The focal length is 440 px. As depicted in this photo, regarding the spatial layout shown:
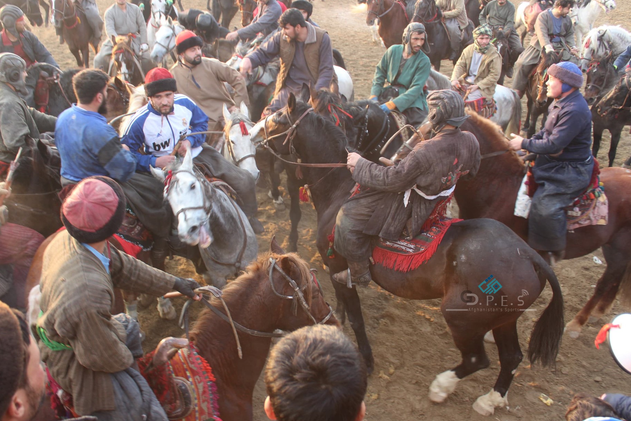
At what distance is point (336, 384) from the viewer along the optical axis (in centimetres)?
150

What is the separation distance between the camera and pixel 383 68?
22.9ft

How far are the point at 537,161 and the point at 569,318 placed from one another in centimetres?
200

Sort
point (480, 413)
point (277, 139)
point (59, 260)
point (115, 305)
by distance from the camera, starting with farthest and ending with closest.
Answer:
point (277, 139), point (480, 413), point (115, 305), point (59, 260)

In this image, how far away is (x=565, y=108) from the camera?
13.9 ft

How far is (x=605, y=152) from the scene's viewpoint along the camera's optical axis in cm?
896

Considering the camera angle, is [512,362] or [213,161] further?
[213,161]

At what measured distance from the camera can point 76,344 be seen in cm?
205

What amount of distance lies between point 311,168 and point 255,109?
3.69 m

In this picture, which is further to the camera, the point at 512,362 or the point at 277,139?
the point at 277,139

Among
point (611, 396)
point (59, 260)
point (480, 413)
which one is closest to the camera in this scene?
point (59, 260)

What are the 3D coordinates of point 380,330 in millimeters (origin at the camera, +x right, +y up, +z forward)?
(728, -1345, 4966)

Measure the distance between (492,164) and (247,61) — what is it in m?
3.87

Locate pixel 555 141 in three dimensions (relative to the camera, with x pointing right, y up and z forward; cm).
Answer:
(227, 65, 423)

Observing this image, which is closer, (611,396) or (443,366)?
(611,396)

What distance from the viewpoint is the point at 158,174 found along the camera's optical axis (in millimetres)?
3965

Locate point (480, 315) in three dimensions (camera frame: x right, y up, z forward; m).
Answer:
(1.35, -0.86, 3.63)

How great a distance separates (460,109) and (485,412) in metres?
2.72

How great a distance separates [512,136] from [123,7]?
26.0 ft

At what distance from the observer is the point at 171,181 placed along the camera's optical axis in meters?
3.60

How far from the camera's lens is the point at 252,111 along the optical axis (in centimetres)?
798

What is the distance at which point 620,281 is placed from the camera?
498 centimetres

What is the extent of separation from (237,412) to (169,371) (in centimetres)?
56
